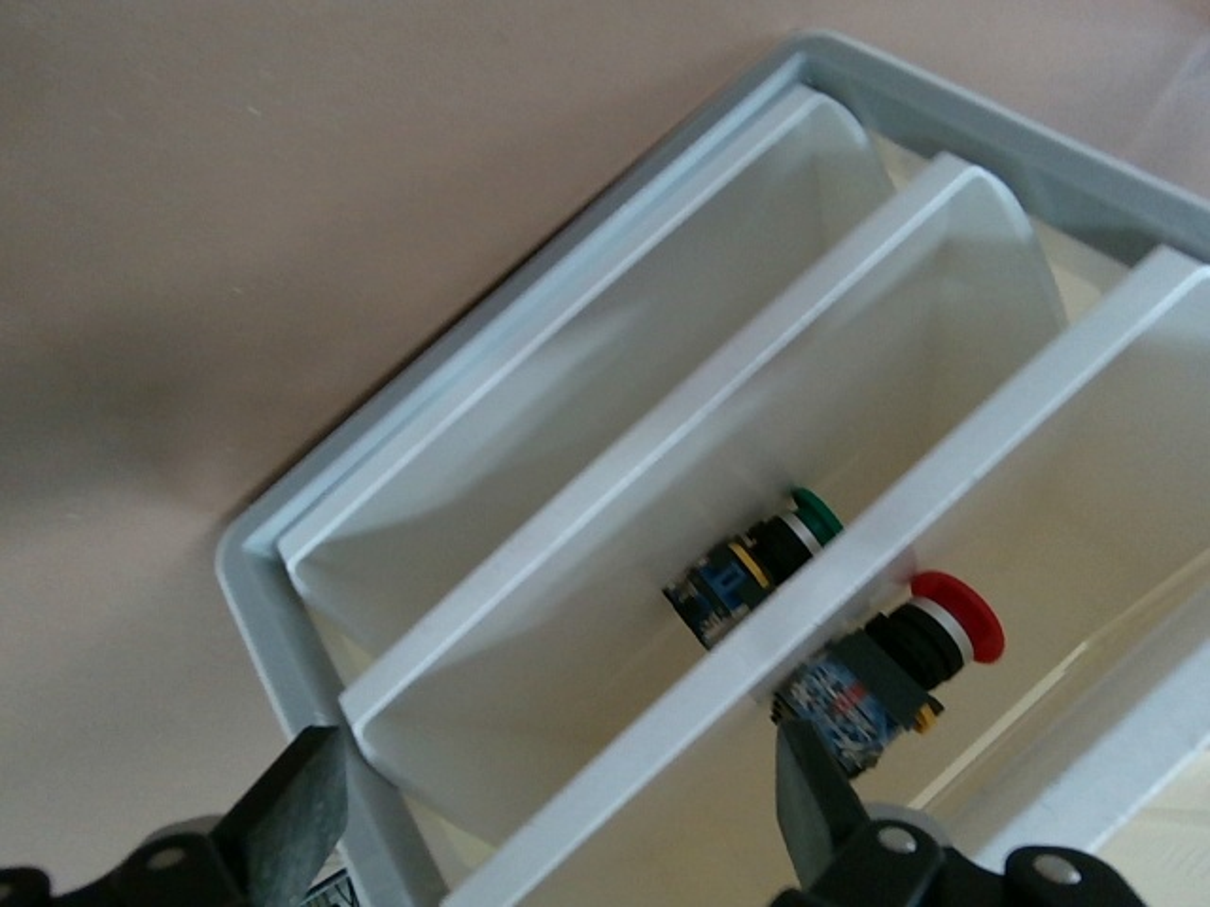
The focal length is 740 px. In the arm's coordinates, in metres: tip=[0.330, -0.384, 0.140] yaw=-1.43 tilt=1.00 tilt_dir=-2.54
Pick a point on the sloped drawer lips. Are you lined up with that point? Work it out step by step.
Sloped drawer lips: at (649, 734)
Going straight down, the gripper lands at: (317, 354)
Gap right in the image ≈ 0.019 m
Gap up in the image ≈ -0.017 m
Image right, in the arm's axes = (cos(yaw), sin(yaw)) = (cos(-1.43), sin(-1.43)) = (0.140, -0.990)
Image up, in the arm's axes = (-sin(yaw), cos(yaw)) = (0.990, 0.140)
Move = gap right × image right + gap up × image up = 0.019 × (0.140, -0.990) + (-0.017) × (0.990, 0.140) = (-0.014, -0.021) m
New position = tip + move = (0.330, -0.384) + (-0.014, -0.021) = (0.316, -0.405) m
Length of the move = √((-0.014)² + (-0.021)²) = 0.025 m
Lined up (within 0.02 m)? 0.025 ≥ 0.02, so no
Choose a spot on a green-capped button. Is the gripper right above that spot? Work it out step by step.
Green-capped button: at (757, 560)
Going straight down, the gripper lands at: (317, 354)
Gap right in the image ≈ 0.104 m
Gap up in the image ≈ -0.080 m
Image right, in the arm's axes = (cos(yaw), sin(yaw)) = (cos(-1.43), sin(-1.43)) = (0.140, -0.990)
Image up, in the arm's axes = (-sin(yaw), cos(yaw)) = (0.990, 0.140)
Move = gap right × image right + gap up × image up = 0.104 × (0.140, -0.990) + (-0.080) × (0.990, 0.140) = (-0.065, -0.114) m
New position = tip + move = (0.330, -0.384) + (-0.065, -0.114) = (0.265, -0.498) m
Length of the move = √((-0.065)² + (-0.114)²) = 0.131 m
Lined up (within 0.02 m)? 0.131 ≥ 0.02, so no
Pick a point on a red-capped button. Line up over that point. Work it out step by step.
Red-capped button: at (940, 613)
Going straight down, the gripper lands at: (317, 354)
Gap right in the image ≈ 0.133 m
Gap up in the image ≈ -0.064 m
Image right, in the arm's axes = (cos(yaw), sin(yaw)) = (cos(-1.43), sin(-1.43)) = (0.140, -0.990)
Image up, in the arm's axes = (-sin(yaw), cos(yaw)) = (0.990, 0.140)
Move = gap right × image right + gap up × image up = 0.133 × (0.140, -0.990) + (-0.064) × (0.990, 0.140) = (-0.045, -0.141) m
New position = tip + move = (0.330, -0.384) + (-0.045, -0.141) = (0.285, -0.525) m
Length of the move = √((-0.045)² + (-0.141)²) = 0.148 m
Lined up before the move (within 0.02 m)? 0.148 ≥ 0.02, so no
